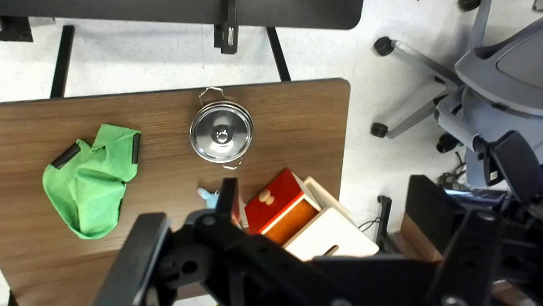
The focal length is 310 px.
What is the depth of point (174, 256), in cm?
10.8
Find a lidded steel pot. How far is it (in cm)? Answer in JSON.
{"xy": [222, 133], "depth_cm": 47.1}
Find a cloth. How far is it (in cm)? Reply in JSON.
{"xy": [100, 183], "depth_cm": 44.5}
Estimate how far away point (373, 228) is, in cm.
163.8
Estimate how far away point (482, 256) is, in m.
0.089
